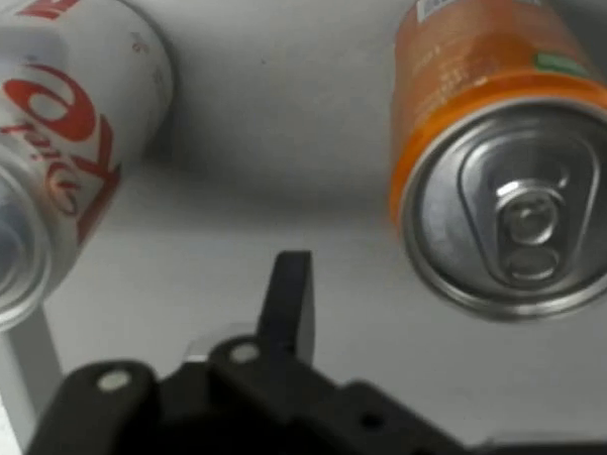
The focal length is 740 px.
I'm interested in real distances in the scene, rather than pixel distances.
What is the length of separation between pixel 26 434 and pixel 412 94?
0.792ft

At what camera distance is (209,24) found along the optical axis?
9.36 inches

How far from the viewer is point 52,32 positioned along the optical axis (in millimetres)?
197

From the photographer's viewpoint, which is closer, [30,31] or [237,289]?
[30,31]

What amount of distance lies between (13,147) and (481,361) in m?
0.210

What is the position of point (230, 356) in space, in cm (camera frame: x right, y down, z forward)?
(-1.1, 1.9, 11.4)

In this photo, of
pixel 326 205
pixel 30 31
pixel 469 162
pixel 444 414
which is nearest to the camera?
pixel 469 162

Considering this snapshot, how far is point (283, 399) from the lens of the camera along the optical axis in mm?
102

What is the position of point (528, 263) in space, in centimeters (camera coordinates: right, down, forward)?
(4.7, 0.8, 15.2)

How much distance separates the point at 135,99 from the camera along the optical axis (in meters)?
0.209

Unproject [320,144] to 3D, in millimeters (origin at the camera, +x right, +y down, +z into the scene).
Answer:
(6, -29, 257)

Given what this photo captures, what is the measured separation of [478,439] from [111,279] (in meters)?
0.171

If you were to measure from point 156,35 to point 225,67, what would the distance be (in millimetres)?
24

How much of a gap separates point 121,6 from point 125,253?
9.9 cm

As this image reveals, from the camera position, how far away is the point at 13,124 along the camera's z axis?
16.1 cm

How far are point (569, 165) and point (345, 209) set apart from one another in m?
0.134

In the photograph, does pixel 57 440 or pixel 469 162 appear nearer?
pixel 57 440

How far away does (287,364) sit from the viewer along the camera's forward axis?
11.0 centimetres

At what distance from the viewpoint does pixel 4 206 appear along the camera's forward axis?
158mm

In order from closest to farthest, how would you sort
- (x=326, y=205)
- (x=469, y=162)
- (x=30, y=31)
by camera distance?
(x=469, y=162) < (x=30, y=31) < (x=326, y=205)

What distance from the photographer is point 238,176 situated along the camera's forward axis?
266 mm

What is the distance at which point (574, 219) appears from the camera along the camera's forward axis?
0.146 metres
